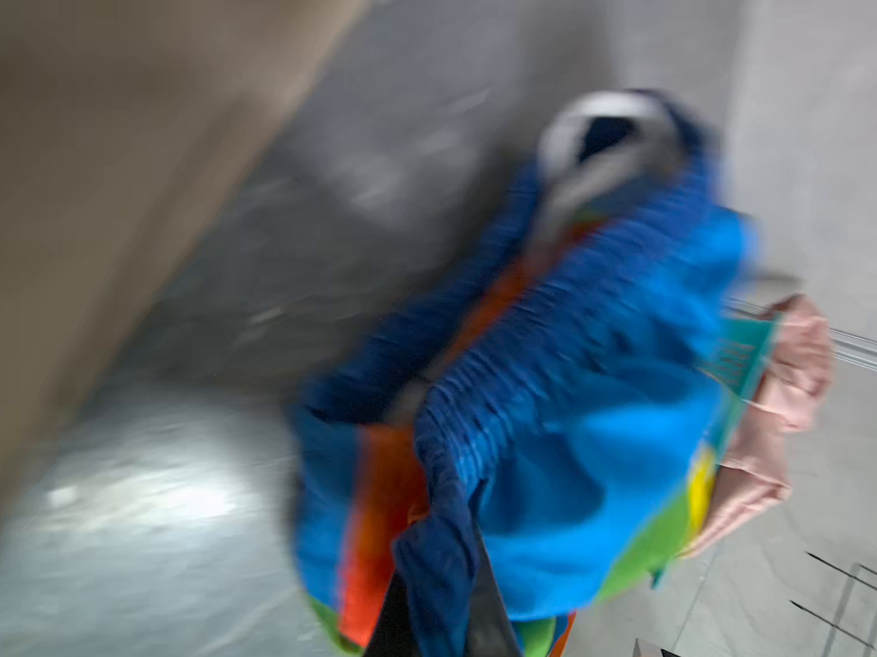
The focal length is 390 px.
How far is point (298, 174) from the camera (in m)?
0.083
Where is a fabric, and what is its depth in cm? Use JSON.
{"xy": [752, 486], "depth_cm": 46.4}
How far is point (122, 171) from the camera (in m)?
0.062
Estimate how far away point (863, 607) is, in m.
0.590
